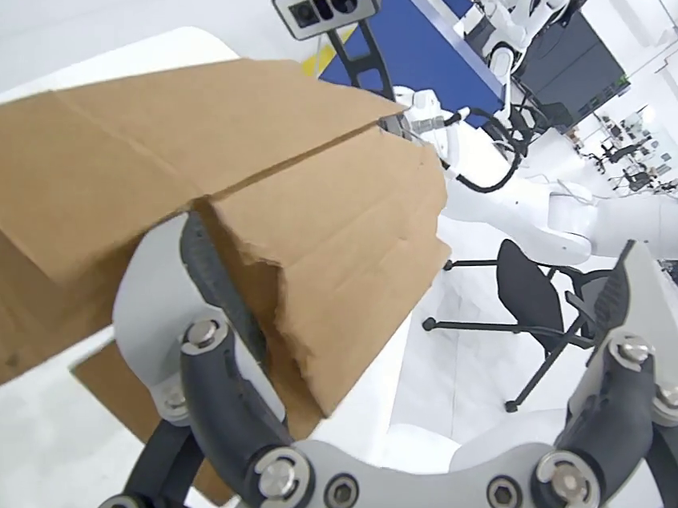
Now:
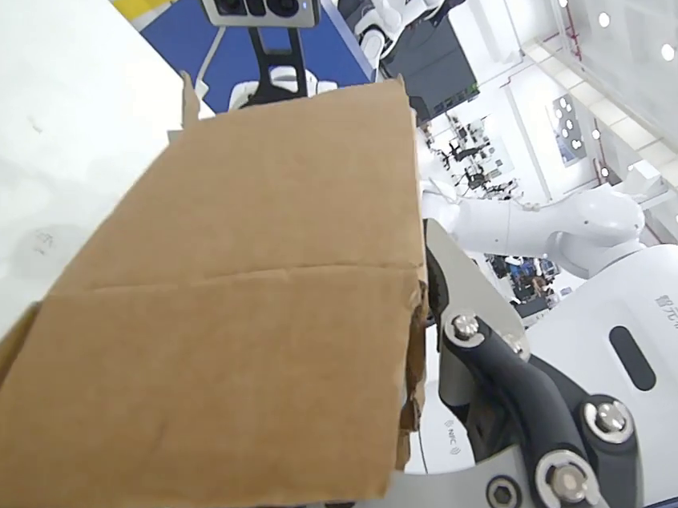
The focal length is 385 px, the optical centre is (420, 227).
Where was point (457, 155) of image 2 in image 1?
[612, 156]
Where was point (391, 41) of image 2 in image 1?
[520, 53]
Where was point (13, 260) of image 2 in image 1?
hidden
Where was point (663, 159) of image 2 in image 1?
out of view
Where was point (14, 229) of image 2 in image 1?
hidden
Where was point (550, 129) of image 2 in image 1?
out of view
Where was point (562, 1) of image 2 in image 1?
out of view
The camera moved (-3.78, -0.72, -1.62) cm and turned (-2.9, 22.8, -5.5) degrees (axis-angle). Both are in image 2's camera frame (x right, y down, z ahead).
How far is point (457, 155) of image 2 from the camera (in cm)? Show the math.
In image 1: (612, 156)
Lens distortion: small
Corrected for the turn = (612, 156) rotated by (2.9, -22.8, 5.5) degrees = (452, 154)
Parallax in x = 452 - 457 = -5 px, too small to triangulate
Depth by eye ≈ 636.9 cm
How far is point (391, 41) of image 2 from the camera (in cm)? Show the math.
In image 1: (520, 53)
Lens distortion: small
Corrected for the turn = (520, 53) rotated by (2.9, -22.8, 5.5) degrees = (382, 38)
Parallax in x = 382 - 391 = -9 px, too small to triangulate
Depth by eye ≈ 245.9 cm
